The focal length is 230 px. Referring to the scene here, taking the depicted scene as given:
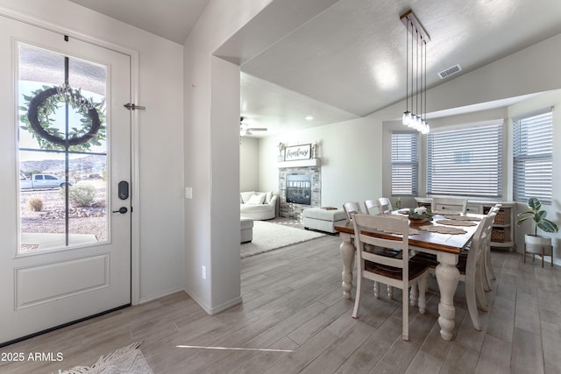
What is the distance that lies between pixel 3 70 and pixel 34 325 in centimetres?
196

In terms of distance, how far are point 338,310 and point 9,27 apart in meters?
3.52

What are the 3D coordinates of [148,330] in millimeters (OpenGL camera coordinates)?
(-1096, -1194, -1946)

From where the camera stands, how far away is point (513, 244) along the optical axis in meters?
3.96

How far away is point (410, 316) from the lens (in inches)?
84.8

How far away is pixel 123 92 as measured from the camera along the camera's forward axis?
2.24m

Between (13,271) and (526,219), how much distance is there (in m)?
6.32

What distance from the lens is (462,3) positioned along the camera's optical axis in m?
2.50

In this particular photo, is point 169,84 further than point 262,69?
No

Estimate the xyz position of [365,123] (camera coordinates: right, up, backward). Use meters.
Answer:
(1.95, 1.46, -5.35)

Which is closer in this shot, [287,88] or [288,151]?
[287,88]

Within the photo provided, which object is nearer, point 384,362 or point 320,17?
point 384,362

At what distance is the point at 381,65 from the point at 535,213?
3180mm

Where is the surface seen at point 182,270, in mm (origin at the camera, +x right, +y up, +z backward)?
(-1101, -938, -2641)

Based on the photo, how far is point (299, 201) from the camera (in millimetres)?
7168

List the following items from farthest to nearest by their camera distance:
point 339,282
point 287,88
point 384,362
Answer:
point 287,88 → point 339,282 → point 384,362

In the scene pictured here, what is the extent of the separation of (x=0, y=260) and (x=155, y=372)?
56.6 inches

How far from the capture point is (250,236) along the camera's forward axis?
4688 millimetres

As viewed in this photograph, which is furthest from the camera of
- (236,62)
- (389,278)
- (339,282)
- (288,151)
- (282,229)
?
(288,151)

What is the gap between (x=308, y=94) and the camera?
4016 mm

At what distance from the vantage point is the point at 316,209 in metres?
5.68

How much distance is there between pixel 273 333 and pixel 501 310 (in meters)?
2.17

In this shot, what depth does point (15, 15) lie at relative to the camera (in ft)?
5.69
